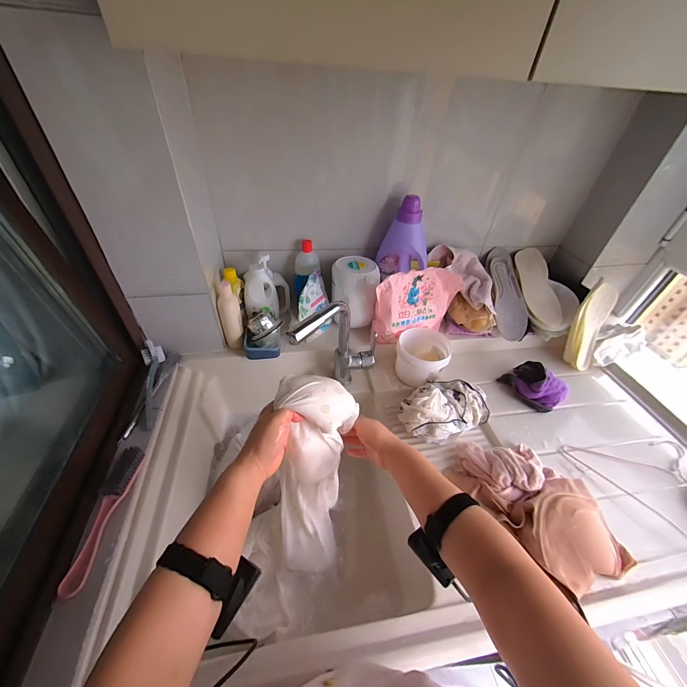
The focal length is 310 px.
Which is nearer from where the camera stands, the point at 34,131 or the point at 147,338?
the point at 34,131

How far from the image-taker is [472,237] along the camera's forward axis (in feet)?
4.846

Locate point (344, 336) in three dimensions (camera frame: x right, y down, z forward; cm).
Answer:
(0.2, -1.5, 66.8)

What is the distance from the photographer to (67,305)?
51.7 centimetres

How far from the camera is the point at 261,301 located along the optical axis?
763 mm

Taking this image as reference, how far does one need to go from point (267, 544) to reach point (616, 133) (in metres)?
1.248

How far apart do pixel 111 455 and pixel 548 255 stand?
1205 millimetres

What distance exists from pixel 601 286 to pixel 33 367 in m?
1.322

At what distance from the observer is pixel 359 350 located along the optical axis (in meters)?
0.738

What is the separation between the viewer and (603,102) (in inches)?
31.69

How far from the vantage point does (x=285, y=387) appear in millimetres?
423

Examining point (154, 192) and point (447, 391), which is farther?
point (447, 391)

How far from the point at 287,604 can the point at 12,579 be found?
0.392 meters

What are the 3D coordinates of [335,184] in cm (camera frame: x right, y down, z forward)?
(-2.3, -45.2, 86.9)

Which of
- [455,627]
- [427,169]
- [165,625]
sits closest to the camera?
[165,625]

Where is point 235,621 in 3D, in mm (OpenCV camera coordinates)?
(-183, 472, 520)

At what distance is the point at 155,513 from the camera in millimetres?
515

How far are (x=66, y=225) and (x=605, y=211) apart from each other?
3.880 feet

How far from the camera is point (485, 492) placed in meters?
0.530

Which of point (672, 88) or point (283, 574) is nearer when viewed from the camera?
point (283, 574)

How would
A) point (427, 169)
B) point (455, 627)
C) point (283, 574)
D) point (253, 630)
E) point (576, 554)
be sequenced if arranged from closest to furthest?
1. point (455, 627)
2. point (576, 554)
3. point (253, 630)
4. point (283, 574)
5. point (427, 169)

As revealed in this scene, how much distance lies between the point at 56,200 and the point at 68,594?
1.798 feet

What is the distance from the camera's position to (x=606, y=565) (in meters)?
0.472
